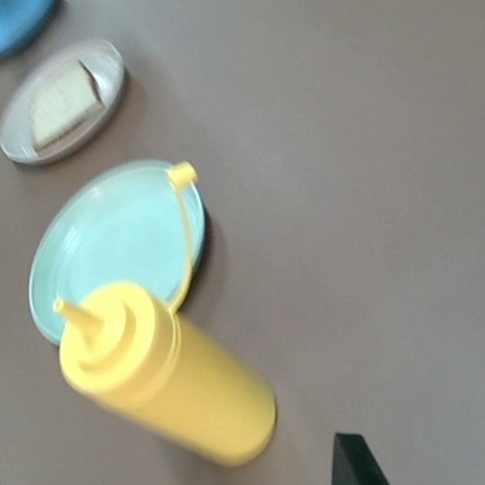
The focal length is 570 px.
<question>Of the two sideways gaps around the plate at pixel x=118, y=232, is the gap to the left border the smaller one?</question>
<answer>yes</answer>
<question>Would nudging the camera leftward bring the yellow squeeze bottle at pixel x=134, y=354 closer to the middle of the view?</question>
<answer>yes</answer>
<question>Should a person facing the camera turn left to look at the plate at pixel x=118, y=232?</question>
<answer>no</answer>
